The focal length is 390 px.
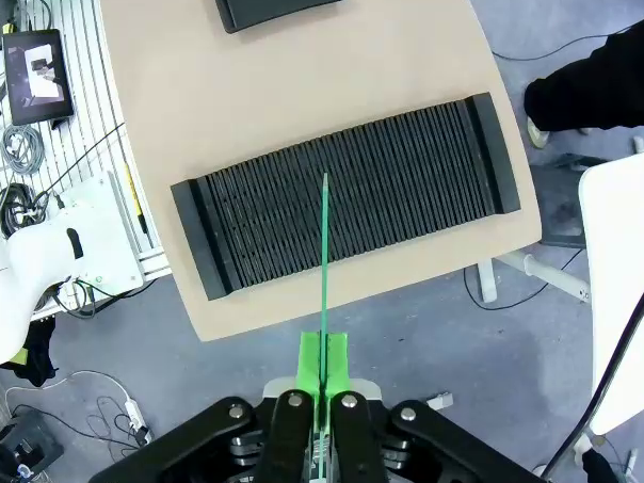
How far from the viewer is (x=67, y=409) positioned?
168.4 centimetres

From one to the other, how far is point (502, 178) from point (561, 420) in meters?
1.85

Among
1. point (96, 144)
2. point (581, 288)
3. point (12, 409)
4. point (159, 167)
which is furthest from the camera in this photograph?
point (12, 409)

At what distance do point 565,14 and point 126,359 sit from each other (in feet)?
8.71

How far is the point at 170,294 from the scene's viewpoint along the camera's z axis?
5.071 ft

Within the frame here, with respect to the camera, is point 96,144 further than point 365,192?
Yes

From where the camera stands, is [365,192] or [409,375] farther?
[409,375]

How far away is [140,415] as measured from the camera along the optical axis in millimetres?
1631

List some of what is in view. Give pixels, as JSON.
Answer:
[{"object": "thin bcb", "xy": [323, 253]}]

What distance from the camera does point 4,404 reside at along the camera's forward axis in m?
1.73

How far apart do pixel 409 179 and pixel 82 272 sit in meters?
0.67

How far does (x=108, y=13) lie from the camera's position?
51.7 cm

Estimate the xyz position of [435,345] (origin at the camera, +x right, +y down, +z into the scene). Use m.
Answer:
(0.491, 0.447, 1.551)

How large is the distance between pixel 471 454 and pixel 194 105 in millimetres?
585

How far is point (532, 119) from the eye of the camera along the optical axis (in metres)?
1.31

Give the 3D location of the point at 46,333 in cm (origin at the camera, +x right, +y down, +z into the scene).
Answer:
(-113.6, 37.1, 124.8)

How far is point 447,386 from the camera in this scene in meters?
1.58

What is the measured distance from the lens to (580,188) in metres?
0.56
